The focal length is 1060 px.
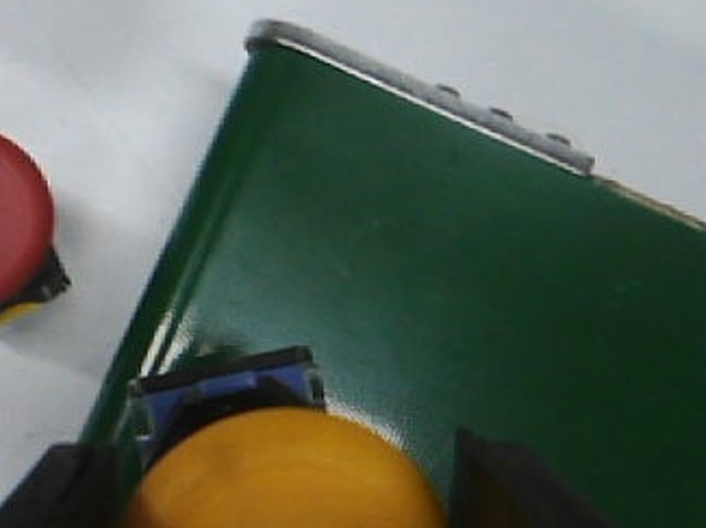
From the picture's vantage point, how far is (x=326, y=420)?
0.119 m

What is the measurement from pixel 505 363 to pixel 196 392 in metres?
0.103

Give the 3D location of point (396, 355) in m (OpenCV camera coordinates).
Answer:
(0.009, 0.020, 0.229)

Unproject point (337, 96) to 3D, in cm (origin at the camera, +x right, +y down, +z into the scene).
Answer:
(-0.3, -3.6, 23.1)

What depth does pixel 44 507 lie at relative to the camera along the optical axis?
0.101m

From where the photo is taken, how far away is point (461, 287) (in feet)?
0.766

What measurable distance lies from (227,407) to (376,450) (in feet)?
0.108

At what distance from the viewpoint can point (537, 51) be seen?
1.044 feet

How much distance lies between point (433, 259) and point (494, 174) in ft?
0.077

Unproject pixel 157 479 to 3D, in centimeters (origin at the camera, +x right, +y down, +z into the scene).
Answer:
(-2.1, 2.3, 11.5)

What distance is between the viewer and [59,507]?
3.99 inches

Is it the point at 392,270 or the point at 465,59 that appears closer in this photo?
the point at 392,270

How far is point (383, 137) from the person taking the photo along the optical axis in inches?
9.15

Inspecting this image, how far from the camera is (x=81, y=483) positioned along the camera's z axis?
10.8 centimetres

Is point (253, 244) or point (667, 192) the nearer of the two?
point (253, 244)

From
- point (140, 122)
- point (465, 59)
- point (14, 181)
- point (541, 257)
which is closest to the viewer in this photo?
point (14, 181)

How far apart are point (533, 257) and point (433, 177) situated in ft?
0.093

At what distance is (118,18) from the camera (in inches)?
11.58

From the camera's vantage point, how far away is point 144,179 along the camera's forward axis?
11.46 inches

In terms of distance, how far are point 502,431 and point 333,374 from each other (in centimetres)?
3.9

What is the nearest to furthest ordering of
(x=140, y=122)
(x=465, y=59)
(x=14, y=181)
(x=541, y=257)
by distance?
1. (x=14, y=181)
2. (x=541, y=257)
3. (x=140, y=122)
4. (x=465, y=59)

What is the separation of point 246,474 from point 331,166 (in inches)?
4.93

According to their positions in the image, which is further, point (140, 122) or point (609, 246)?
point (140, 122)
